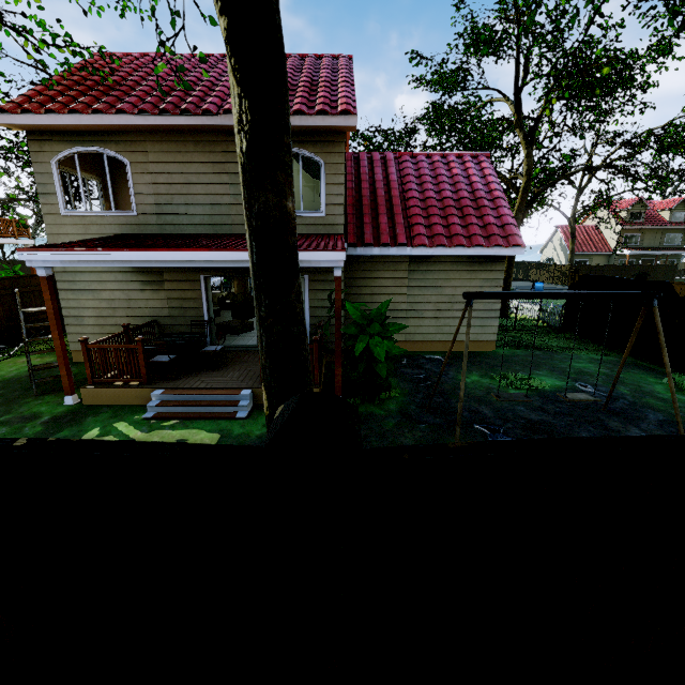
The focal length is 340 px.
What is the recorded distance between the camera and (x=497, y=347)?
11641 millimetres

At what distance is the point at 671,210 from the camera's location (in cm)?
3984

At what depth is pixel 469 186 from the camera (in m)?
11.5

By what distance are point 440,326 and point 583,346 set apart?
5.02 m

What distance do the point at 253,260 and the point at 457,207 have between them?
10.2 m

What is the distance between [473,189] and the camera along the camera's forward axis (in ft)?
37.1

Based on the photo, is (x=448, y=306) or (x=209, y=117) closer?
(x=209, y=117)

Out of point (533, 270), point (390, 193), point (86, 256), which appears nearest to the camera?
point (86, 256)

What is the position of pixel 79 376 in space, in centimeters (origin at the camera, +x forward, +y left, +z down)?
(893, 685, 88)

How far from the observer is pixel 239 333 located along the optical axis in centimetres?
1166

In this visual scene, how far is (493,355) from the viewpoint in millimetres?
10750

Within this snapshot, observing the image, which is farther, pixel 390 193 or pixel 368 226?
pixel 390 193

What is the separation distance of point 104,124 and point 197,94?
233cm

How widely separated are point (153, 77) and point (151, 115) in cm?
247

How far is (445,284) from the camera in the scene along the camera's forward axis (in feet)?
35.2

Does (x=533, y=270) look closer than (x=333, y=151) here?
No

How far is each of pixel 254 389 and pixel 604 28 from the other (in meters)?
15.1

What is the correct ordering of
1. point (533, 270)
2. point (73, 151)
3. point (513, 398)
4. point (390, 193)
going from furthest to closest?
point (533, 270)
point (390, 193)
point (73, 151)
point (513, 398)

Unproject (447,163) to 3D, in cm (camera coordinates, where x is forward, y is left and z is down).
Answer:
(1221, -376, -639)

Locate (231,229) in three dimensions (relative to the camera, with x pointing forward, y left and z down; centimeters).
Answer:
(923, 298, -304)

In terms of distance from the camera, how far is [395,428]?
627 centimetres

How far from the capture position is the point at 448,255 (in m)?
10.5

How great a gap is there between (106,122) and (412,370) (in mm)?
9712
